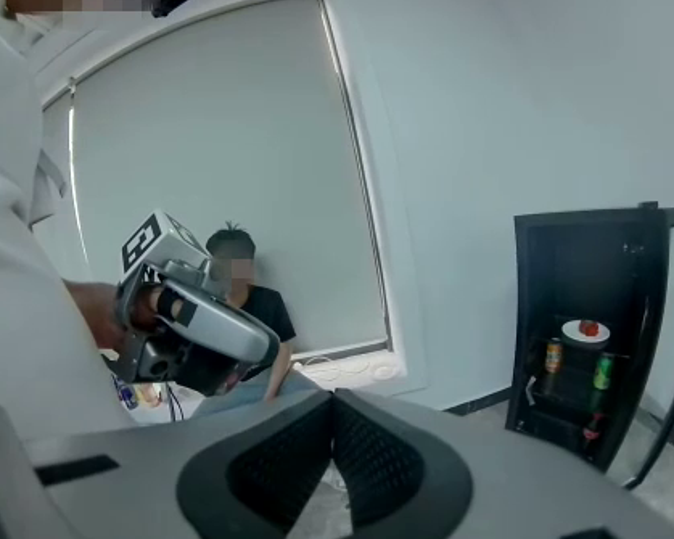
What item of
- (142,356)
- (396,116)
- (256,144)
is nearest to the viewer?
(142,356)

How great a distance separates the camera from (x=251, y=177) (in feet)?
3.774

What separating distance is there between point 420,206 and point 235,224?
0.894 metres

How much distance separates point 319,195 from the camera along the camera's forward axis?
45.98 inches

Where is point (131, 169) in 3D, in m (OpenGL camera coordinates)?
(-1.201, 0.587, -1.122)

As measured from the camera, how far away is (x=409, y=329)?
3.452ft

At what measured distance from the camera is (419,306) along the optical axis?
3.404ft

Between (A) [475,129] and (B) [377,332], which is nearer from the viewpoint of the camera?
(A) [475,129]

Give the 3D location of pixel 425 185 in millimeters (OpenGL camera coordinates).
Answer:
(373, 356, -967)

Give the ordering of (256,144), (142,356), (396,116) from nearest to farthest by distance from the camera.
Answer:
(142,356) < (396,116) < (256,144)

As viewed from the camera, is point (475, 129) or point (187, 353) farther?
point (475, 129)

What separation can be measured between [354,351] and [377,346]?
12.6cm

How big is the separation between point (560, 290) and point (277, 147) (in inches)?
54.48

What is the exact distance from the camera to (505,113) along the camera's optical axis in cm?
91.1

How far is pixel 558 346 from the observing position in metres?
0.671

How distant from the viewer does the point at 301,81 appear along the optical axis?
1.076 m

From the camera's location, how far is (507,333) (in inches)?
41.99

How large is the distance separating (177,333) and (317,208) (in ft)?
3.488

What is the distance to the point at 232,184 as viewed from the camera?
1154mm

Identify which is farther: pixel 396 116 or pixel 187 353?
pixel 396 116

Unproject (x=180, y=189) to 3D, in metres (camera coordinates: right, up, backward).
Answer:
(-0.838, 0.435, -1.152)

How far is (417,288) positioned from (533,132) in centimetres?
98.9

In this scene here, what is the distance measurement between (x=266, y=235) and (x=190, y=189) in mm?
496
